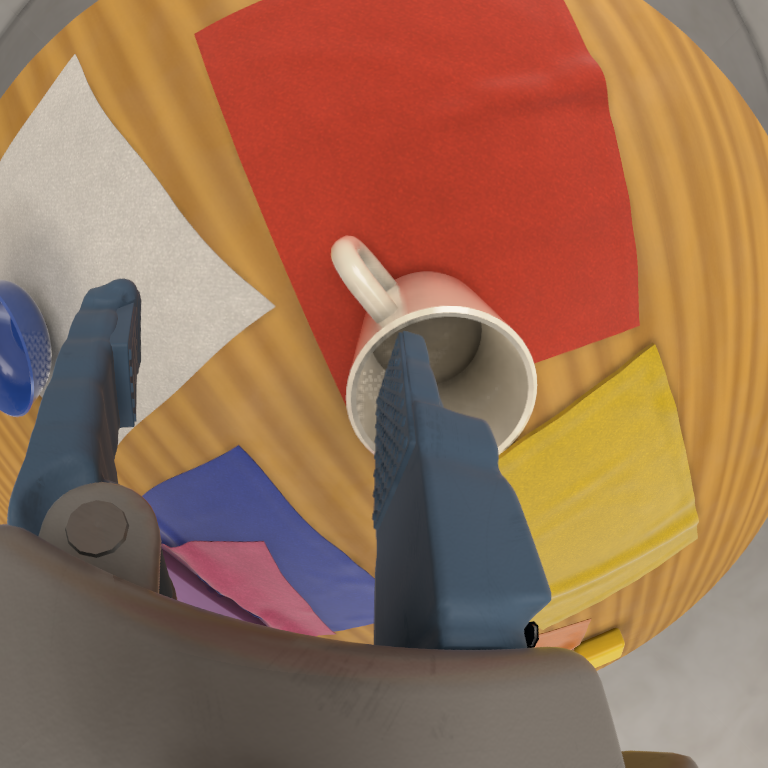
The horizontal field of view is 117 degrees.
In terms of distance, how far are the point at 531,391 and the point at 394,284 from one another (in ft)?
0.297

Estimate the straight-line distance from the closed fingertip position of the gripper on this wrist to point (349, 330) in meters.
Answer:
0.088

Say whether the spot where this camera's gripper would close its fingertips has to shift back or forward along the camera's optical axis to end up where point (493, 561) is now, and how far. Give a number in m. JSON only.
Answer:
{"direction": "back", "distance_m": 0.093}

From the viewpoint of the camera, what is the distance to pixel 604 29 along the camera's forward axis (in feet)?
0.420

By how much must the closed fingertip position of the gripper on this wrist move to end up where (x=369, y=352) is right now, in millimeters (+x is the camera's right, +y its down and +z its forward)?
(-6, -5, -4)

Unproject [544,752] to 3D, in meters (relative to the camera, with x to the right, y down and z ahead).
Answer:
(0.016, 0.036, 0.021)

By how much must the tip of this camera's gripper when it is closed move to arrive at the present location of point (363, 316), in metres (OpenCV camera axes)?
(-0.013, -0.034, 0.078)

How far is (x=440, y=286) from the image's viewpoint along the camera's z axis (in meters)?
0.166

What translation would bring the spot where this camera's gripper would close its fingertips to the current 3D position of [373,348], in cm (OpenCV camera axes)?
(-0.5, -0.7, -0.4)

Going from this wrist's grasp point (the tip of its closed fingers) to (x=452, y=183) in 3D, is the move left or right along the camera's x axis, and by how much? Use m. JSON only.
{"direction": "right", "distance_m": 0.037}

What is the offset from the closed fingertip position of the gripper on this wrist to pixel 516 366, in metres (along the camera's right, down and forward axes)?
(0.059, -0.001, 0.015)

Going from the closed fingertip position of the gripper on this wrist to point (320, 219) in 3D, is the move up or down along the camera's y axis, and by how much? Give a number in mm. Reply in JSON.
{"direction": "up", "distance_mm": 85}

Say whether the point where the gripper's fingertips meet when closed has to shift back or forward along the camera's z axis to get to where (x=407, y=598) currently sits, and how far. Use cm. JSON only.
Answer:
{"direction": "back", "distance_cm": 8.9}

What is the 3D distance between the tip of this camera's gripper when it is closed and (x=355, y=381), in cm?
1.3

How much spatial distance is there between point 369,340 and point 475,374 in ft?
0.321

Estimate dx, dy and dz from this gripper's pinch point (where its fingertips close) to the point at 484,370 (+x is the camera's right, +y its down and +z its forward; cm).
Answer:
(5.7, -0.1, 6.3)

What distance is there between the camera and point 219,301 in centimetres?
21.6

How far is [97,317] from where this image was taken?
83 millimetres

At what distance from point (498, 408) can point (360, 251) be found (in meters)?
0.101

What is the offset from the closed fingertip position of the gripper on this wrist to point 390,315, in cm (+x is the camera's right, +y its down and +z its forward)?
(0.2, -2.0, 0.1)
